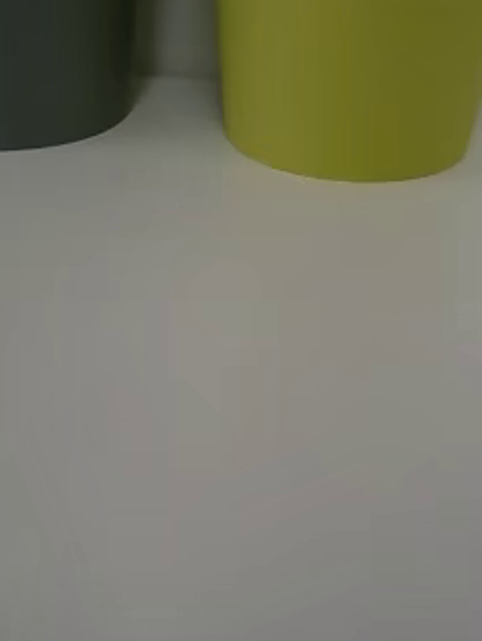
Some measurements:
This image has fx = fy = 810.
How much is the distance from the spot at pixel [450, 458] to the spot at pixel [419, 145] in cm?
23.8 cm.
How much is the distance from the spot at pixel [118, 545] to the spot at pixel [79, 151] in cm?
31.3 cm.
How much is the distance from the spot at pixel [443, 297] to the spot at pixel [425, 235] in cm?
5.8 cm.
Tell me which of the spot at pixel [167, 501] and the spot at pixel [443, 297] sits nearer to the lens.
The spot at pixel [167, 501].
